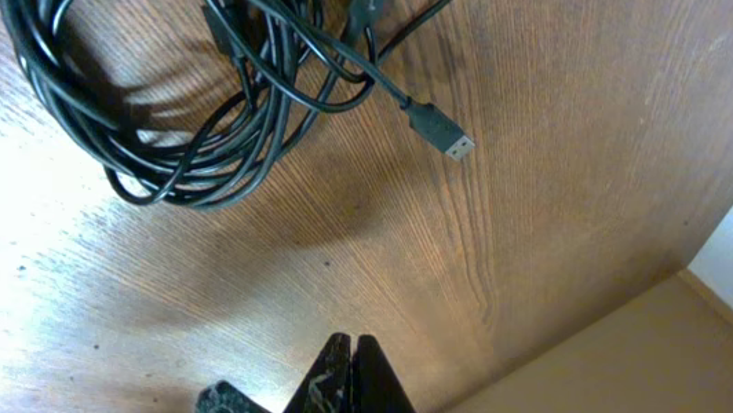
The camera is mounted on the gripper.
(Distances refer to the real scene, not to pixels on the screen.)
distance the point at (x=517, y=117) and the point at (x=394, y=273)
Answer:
Roughly 150 millimetres
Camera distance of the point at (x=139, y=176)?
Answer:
Roughly 168 millimetres
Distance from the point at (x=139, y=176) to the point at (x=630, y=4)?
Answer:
Roughly 260 millimetres
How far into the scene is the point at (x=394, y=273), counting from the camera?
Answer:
Roughly 352 millimetres
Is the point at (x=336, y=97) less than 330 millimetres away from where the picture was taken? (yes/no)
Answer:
Yes
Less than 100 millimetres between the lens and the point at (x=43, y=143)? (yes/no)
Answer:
No
